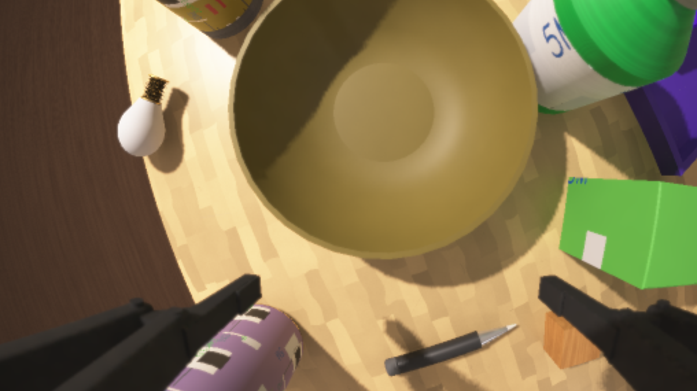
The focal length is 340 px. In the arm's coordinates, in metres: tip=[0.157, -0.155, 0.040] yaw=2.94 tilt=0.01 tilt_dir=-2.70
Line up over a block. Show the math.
Block: at (567, 343)
Spot straight below the gripper: (398, 246)
Offset right in the picture ≈ 0.103 m
Offset up in the picture ≈ -0.060 m
Picture right, in the arm's axes = (cos(yaw), sin(yaw)) = (cos(2.94), sin(2.94)) = (-0.980, 0.200)
Picture up, in the arm's axes = (-sin(yaw), cos(yaw)) = (-0.200, -0.980)
Move = offset right × picture right + offset up × picture up = 0.103 × (-0.980, 0.200) + (-0.060) × (-0.200, -0.980) = (-0.089, 0.079) m
Target = tip + move = (0.157, -0.155) + (-0.089, 0.079) = (0.068, -0.076) m
Distance to move = √((-0.089)² + 0.079²) = 0.119 m
Lined up to begin with (within 0.02 m)? 0.119 ≥ 0.02, so no
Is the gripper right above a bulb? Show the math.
Bulb: at (144, 121)
Spot straight below the gripper: (398, 246)
Offset right in the picture ≈ -0.159 m
Offset up in the picture ≈ 0.075 m
Picture right, in the arm's axes = (cos(yaw), sin(yaw)) = (cos(2.94), sin(2.94)) = (-0.980, 0.200)
Picture up, in the arm's axes = (-sin(yaw), cos(yaw)) = (-0.200, -0.980)
Move = offset right × picture right + offset up × picture up = -0.159 × (-0.980, 0.200) + 0.075 × (-0.200, -0.980) = (0.141, -0.105) m
Target = tip + move = (0.157, -0.155) + (0.141, -0.105) = (0.298, -0.260) m
Distance to move = √(0.141² + (-0.105)²) = 0.176 m
Lined up (within 0.02 m)? 0.176 ≥ 0.02, so no
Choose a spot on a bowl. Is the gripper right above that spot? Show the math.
Bowl: at (383, 107)
Spot straight below the gripper: (398, 246)
Offset right in the picture ≈ -0.010 m
Offset up in the picture ≈ 0.082 m
Picture right, in the arm's axes = (cos(yaw), sin(yaw)) = (cos(2.94), sin(2.94)) = (-0.980, 0.200)
Picture up, in the arm's axes = (-sin(yaw), cos(yaw)) = (-0.200, -0.980)
Move = offset right × picture right + offset up × picture up = -0.010 × (-0.980, 0.200) + 0.082 × (-0.200, -0.980) = (-0.007, -0.082) m
Target = tip + move = (0.157, -0.155) + (-0.007, -0.082) = (0.150, -0.237) m
Distance to move = √((-0.007)² + (-0.082)²) = 0.082 m
Lined up (within 0.02 m)? 0.082 ≥ 0.02, so no
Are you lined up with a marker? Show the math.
Marker: at (442, 350)
Spot straight below the gripper: (398, 246)
Offset right in the picture ≈ 0.028 m
Offset up in the picture ≈ -0.066 m
Picture right, in the arm's axes = (cos(yaw), sin(yaw)) = (cos(2.94), sin(2.94)) = (-0.980, 0.200)
Picture up, in the arm's axes = (-sin(yaw), cos(yaw)) = (-0.200, -0.980)
Move = offset right × picture right + offset up × picture up = 0.028 × (-0.980, 0.200) + (-0.066) × (-0.200, -0.980) = (-0.014, 0.070) m
Target = tip + move = (0.157, -0.155) + (-0.014, 0.070) = (0.143, -0.085) m
Distance to move = √((-0.014)² + 0.070²) = 0.071 m
Lined up (within 0.02 m)? 0.071 ≥ 0.02, so no
